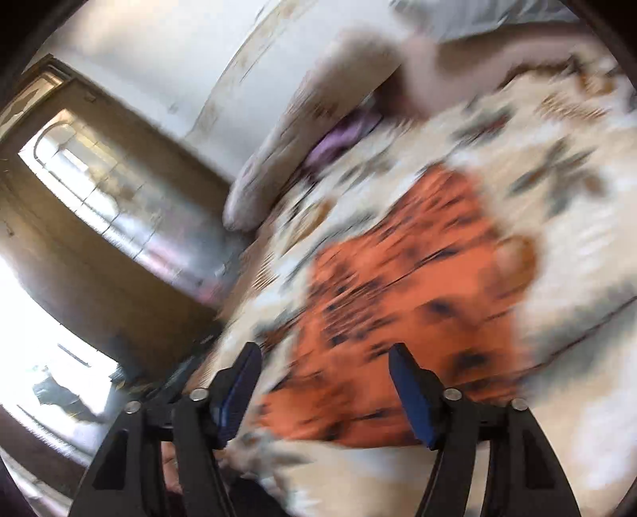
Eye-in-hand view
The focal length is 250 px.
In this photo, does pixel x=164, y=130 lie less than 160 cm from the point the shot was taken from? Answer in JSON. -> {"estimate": true}
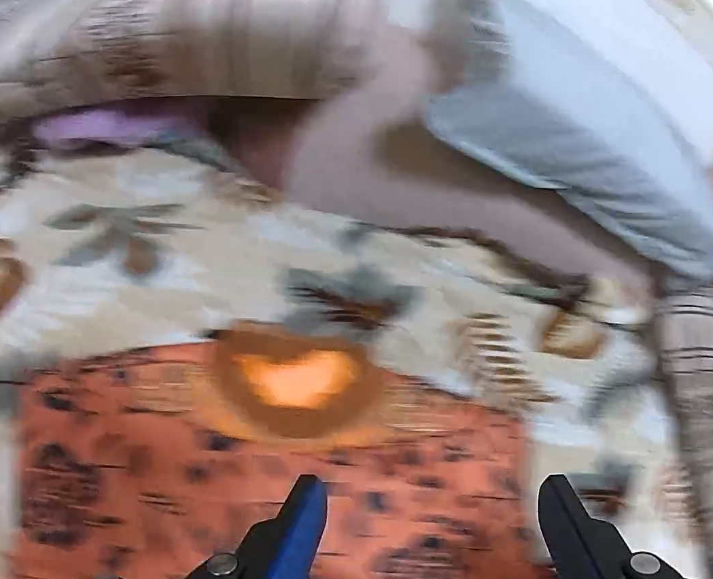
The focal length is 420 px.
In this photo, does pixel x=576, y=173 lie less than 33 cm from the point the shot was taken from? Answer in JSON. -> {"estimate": false}
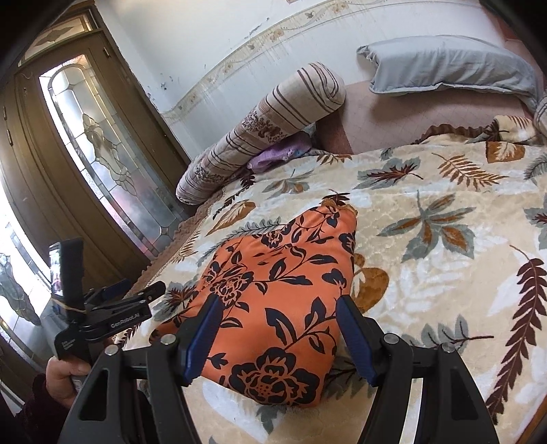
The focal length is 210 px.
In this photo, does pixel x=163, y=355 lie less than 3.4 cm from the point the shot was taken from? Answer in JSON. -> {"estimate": false}
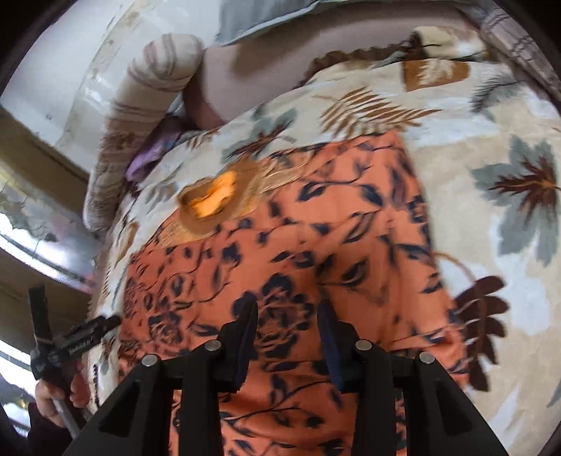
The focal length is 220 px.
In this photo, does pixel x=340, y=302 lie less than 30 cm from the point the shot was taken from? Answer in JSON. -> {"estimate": true}
